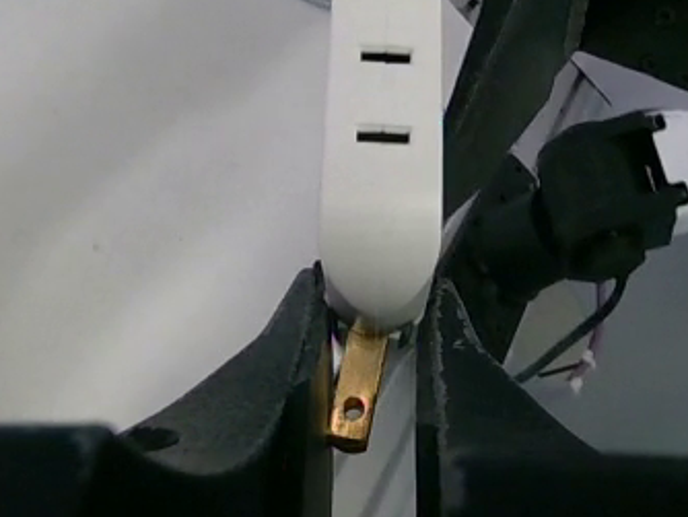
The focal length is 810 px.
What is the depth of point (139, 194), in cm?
41.3
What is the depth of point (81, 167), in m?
0.40
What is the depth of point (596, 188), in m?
0.46
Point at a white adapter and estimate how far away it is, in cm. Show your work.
Position in the image: (384, 79)
Opposite edges: (325, 148), (442, 152)
Apparent span = √((442 - 325)² + (152 - 148)²) = 117 px
True span ≈ 1.5 cm
Depth = focal length · true span / apparent span = 810 · 1.5 / 117 = 10.4 cm
